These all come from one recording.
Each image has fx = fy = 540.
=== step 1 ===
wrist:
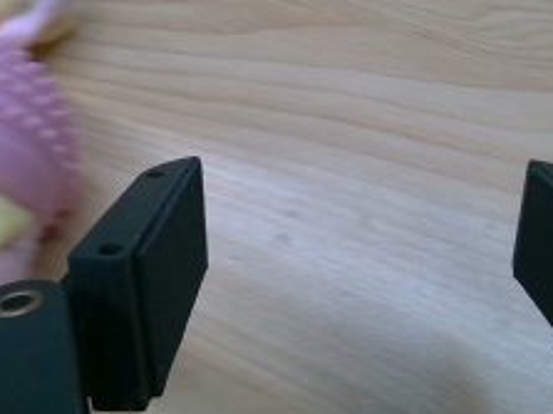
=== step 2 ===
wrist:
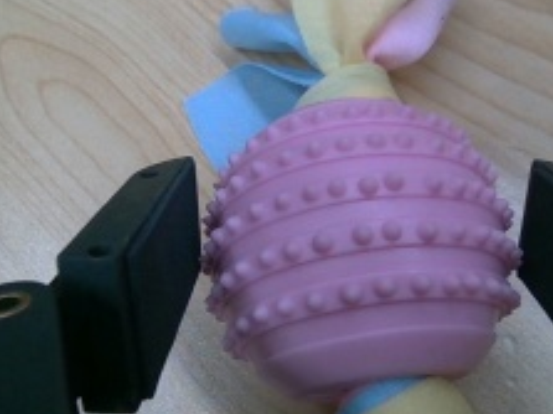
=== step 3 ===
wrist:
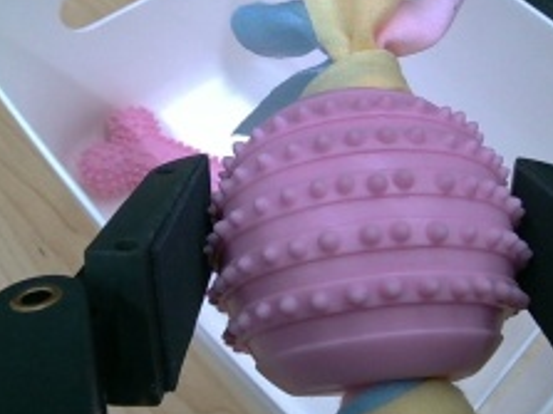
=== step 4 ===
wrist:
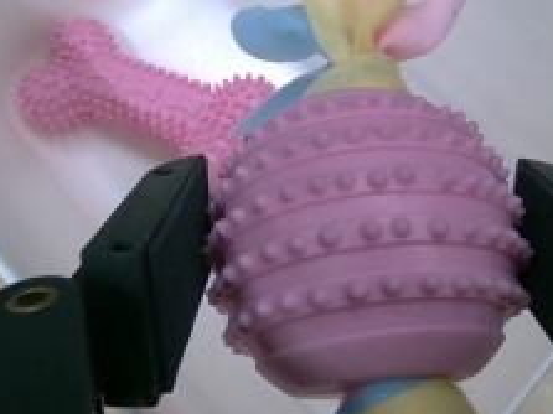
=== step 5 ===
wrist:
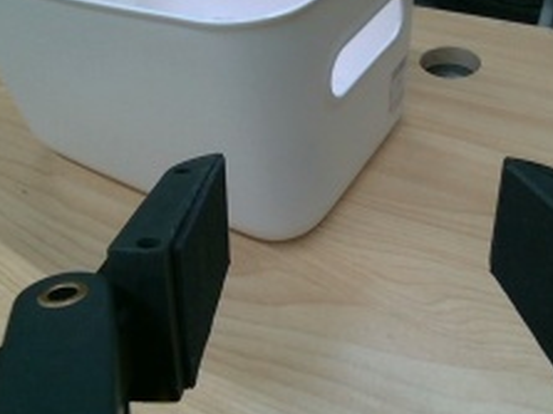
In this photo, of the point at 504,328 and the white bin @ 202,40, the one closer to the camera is the white bin @ 202,40.
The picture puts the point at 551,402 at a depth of 9.2 inches.
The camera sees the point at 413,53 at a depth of 17.7 inches.
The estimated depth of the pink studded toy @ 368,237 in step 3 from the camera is 2.9 inches.
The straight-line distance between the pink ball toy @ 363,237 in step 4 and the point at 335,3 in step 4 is 2.1 inches.
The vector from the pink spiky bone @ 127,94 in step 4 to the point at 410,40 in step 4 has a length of 6.5 inches.
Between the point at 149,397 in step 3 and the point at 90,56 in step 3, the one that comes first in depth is the point at 149,397 in step 3.
